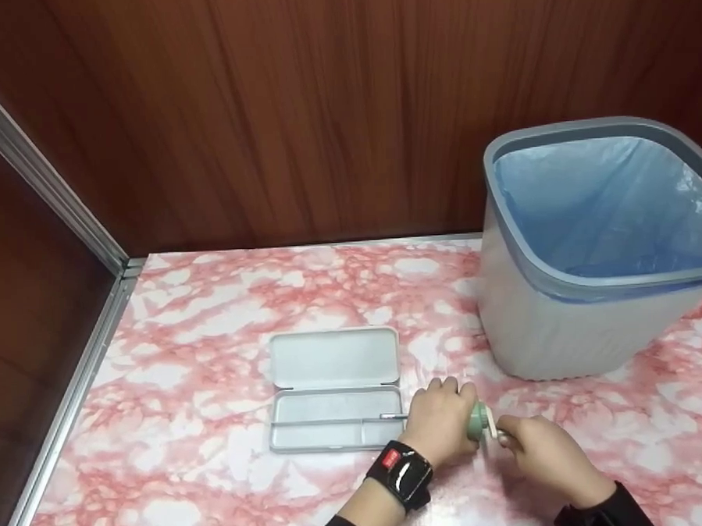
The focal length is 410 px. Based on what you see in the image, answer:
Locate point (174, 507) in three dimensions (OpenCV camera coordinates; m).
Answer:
(-0.248, 0.343, 0.574)

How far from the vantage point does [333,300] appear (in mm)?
761

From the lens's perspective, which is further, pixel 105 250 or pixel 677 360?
pixel 105 250

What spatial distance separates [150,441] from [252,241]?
42.0 cm

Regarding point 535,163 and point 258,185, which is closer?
point 535,163

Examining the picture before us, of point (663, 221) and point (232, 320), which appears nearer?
point (663, 221)

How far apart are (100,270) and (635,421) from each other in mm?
1018

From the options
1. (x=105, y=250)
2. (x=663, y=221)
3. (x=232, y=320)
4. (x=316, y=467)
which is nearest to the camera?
(x=663, y=221)

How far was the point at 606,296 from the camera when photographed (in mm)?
409

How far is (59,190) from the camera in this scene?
0.747m

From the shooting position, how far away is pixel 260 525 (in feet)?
1.797

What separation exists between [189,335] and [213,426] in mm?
183

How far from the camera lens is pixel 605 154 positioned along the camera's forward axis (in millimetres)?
537

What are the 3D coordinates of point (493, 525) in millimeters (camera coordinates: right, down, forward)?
(181, 334, 517)

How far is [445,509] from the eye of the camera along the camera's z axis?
1.757 feet

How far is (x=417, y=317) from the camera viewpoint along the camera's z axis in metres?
0.721

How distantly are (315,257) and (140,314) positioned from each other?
1.157ft

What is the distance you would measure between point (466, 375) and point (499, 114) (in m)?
0.416

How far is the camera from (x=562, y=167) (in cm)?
54.2

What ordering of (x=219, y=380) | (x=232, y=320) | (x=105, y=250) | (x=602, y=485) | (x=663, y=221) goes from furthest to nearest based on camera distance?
(x=105, y=250), (x=232, y=320), (x=219, y=380), (x=663, y=221), (x=602, y=485)

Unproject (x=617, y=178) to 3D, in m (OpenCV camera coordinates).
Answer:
(0.363, -0.115, 0.559)

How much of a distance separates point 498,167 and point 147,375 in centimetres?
65.1

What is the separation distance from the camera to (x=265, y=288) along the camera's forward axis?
2.619 ft
